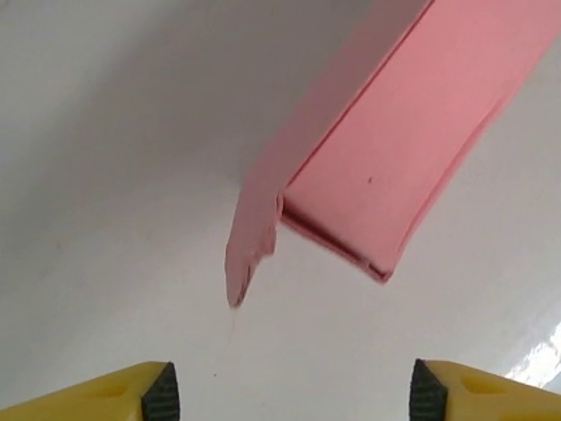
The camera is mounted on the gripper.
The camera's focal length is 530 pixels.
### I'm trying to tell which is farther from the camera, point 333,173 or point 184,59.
point 184,59

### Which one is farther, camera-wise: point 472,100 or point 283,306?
point 283,306

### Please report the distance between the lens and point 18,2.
approximately 24.6 centimetres

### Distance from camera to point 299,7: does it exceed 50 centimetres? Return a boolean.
false

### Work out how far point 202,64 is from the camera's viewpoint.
approximately 24.1 centimetres

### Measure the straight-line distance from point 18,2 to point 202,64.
approximately 9.4 centimetres

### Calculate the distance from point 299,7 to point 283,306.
approximately 13.7 centimetres

